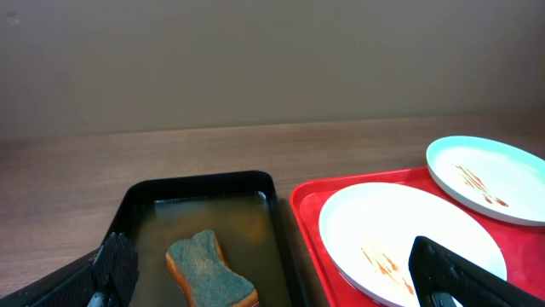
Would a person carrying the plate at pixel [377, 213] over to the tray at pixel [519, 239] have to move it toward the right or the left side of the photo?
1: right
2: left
1
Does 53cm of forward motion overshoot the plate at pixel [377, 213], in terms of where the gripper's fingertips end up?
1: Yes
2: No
1
